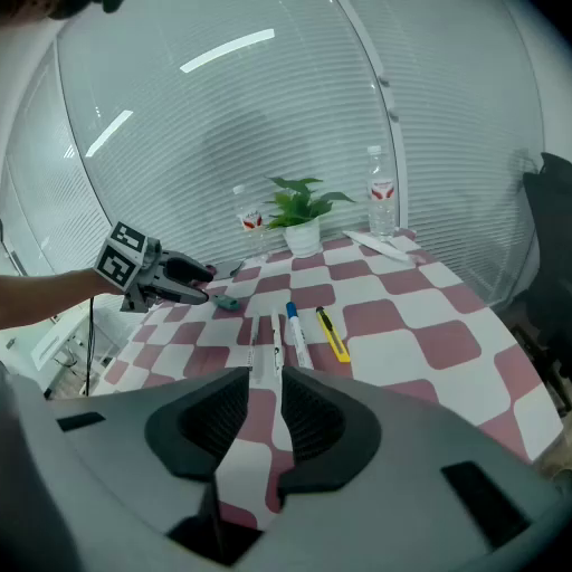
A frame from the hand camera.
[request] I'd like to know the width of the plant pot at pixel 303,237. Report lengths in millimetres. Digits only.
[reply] 83
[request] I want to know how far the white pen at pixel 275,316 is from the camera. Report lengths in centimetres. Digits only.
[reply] 28.7
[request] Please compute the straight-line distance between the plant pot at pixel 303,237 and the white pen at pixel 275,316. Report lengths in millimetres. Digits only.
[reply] 222
